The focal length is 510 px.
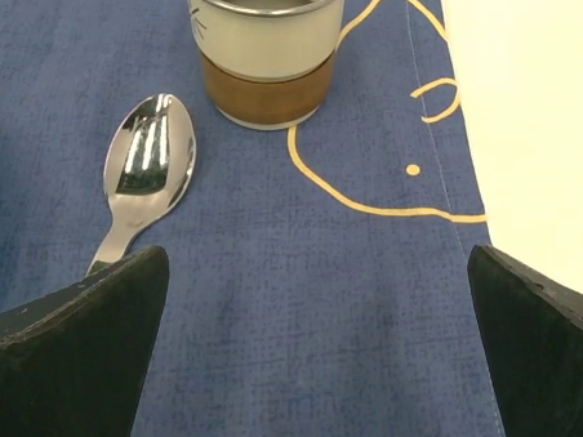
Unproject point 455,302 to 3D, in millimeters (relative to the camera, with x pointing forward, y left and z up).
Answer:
(220, -73, -37)

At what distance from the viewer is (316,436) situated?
19.4cm

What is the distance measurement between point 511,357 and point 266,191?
0.497 feet

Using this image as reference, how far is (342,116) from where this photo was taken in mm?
270

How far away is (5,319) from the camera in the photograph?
0.324 ft

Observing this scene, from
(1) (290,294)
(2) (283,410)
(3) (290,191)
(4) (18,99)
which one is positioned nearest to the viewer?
(2) (283,410)

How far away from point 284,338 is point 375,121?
12.6cm

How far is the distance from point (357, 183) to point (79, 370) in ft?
0.566

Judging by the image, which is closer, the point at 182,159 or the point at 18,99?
the point at 182,159

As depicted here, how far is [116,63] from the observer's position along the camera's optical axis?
284 mm

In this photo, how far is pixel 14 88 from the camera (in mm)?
273

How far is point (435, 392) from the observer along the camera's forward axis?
0.202 meters

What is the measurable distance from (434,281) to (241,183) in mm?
102

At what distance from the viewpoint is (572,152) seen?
0.268m

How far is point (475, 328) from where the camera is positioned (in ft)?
0.703

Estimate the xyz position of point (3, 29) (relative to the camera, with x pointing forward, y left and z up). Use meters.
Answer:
(0.294, 0.164, 0.108)

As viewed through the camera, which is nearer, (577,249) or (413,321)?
(413,321)

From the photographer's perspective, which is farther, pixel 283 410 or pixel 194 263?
pixel 194 263

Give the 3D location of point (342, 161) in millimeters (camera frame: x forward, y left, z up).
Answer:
(256, -26, 29)

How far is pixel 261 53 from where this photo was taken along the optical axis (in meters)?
0.217

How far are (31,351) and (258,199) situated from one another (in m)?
0.164

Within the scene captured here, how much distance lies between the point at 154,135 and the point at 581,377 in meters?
0.199

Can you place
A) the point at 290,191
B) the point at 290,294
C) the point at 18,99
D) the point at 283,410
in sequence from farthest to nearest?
the point at 18,99
the point at 290,191
the point at 290,294
the point at 283,410
